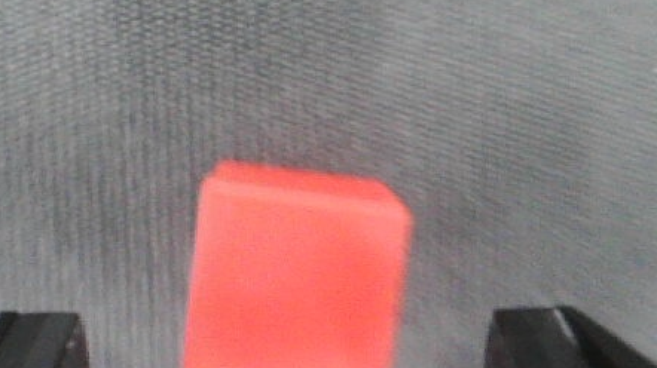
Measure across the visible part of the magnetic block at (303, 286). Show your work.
True span ≈ 3.5 cm
Opposite edges: (190, 273), (401, 299)
Apparent span = √((401 - 190)² + (299 - 273)²) = 213 px
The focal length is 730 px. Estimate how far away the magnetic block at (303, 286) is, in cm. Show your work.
Depth = focal length × true span / apparent span = 730 × 3.5 / 213 = 12.0 cm
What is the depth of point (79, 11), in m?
0.15
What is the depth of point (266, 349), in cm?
12.2
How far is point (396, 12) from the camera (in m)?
0.15
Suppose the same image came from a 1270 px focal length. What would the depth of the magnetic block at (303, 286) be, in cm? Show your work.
Depth = focal length × true span / apparent span = 1270 × 3.5 / 213 = 20.9 cm
